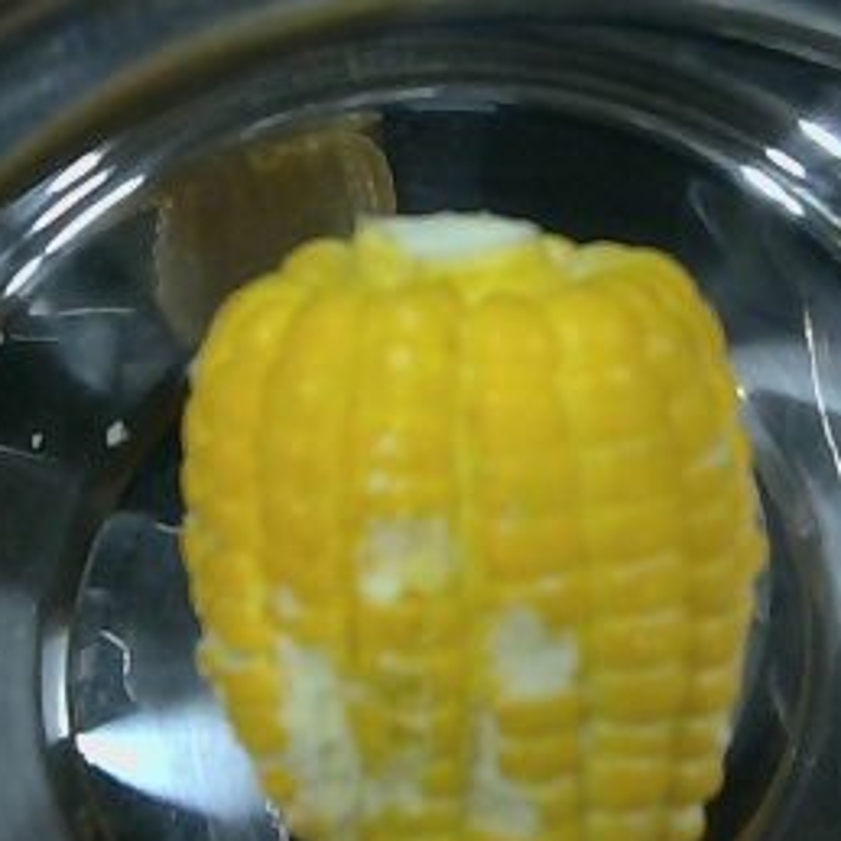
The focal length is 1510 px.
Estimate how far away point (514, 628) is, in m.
0.123
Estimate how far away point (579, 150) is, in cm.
22.1
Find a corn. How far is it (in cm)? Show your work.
Pixel: (469, 537)
Edge pixels: (202, 652), (738, 652)
Apparent size = 738 - 202 = 536 px
True size ≈ 4.7 cm
Depth = focal length * true size / apparent size = 1510 * 4.7 / 536 = 13.2 cm
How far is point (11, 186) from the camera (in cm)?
15.7
